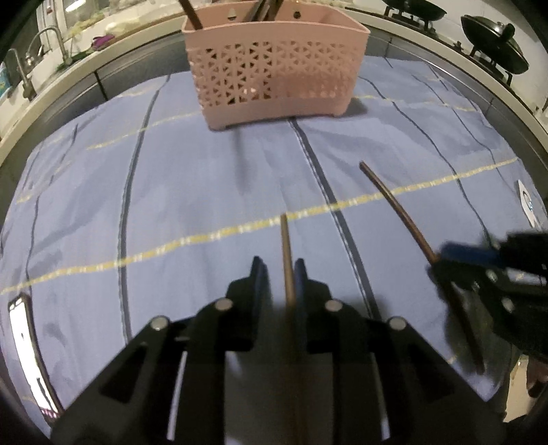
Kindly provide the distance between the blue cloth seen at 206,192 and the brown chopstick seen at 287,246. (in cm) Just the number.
7.3
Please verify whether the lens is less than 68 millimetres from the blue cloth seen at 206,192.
no
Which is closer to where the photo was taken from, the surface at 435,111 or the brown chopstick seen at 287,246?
brown chopstick seen at 287,246
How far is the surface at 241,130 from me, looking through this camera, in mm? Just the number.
188
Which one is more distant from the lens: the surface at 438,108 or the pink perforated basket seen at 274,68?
surface at 438,108
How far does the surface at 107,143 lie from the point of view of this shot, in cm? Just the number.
18.2
